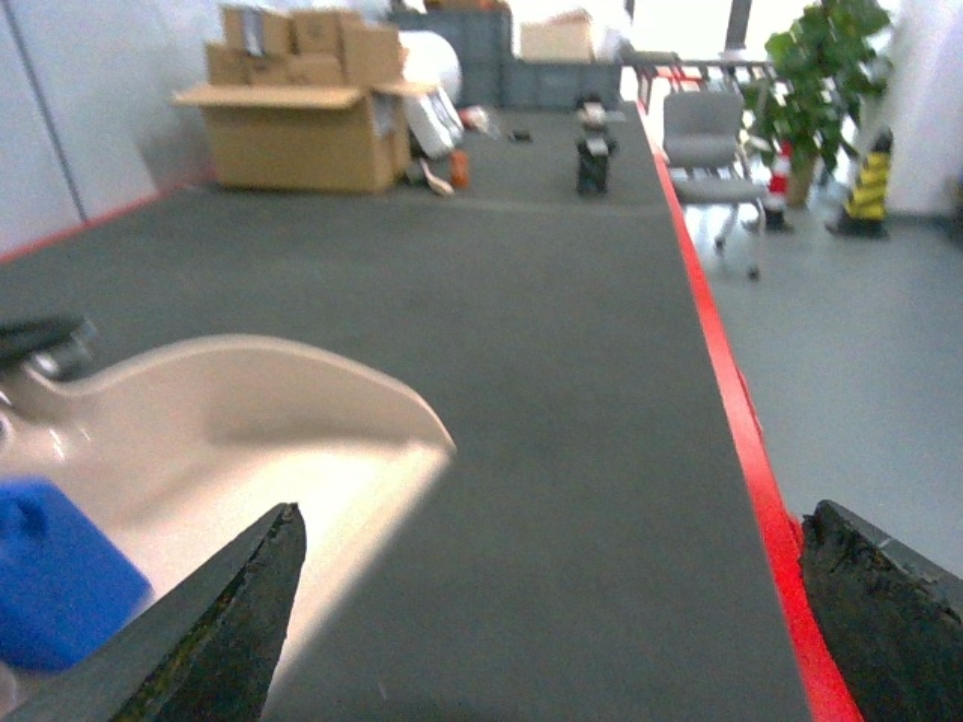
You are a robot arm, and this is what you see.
(1) 100 millimeters forward along the gripper axis — would that still leave it short of the tray at (x=227, y=408)? Yes or no?
Solution: Yes.
(2) Should the TCP slide left or right to align with the tray at (x=227, y=408)?
Solution: left
